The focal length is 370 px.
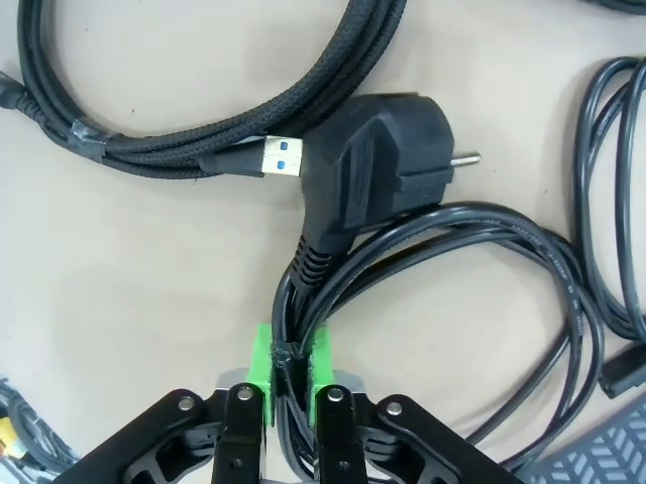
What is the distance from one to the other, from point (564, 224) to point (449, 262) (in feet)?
0.18

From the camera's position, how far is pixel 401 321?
0.498 feet

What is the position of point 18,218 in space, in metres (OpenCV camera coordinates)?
(-0.155, -0.016, 0.141)

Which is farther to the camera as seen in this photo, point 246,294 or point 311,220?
point 246,294

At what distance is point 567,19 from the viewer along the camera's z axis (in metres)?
0.10

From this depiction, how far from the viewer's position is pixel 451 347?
0.513ft

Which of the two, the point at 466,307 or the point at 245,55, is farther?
the point at 466,307

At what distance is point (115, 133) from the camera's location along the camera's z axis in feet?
0.38

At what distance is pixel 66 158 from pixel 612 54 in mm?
241

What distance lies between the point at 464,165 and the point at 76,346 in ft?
0.69

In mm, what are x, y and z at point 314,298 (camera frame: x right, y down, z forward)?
(-3, 17, 126)

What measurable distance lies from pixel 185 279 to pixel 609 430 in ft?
0.92

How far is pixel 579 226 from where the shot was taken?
127 millimetres

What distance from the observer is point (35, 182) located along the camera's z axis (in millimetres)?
134

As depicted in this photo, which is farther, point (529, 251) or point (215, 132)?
point (529, 251)

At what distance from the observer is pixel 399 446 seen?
0.09 m

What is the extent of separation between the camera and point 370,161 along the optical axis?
0.10 metres

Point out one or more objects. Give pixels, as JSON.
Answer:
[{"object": "power cord", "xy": [486, 226]}]
